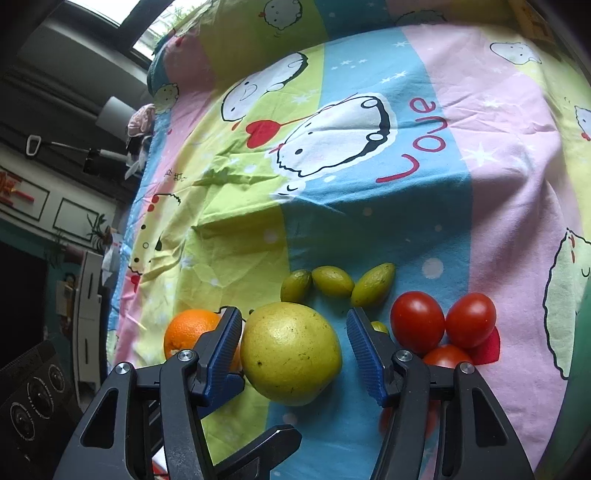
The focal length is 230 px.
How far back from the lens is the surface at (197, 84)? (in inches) About 14.2 inches
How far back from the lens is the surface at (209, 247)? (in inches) About 7.6 inches
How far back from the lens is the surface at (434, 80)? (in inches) About 5.1 inches
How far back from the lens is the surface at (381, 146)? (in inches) About 5.4 inches
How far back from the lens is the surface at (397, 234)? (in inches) About 4.7 inches
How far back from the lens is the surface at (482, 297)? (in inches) About 3.2 inches
